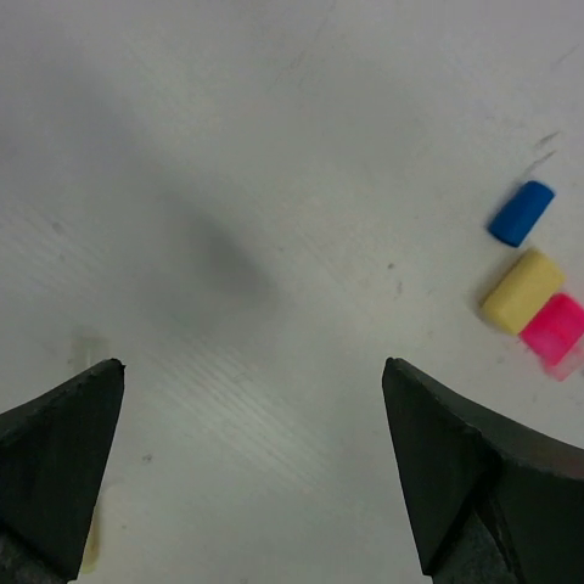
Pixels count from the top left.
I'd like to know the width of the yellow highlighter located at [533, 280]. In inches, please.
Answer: 0.9
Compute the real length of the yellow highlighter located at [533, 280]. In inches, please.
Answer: 1.6
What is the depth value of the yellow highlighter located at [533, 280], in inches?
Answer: 9.1
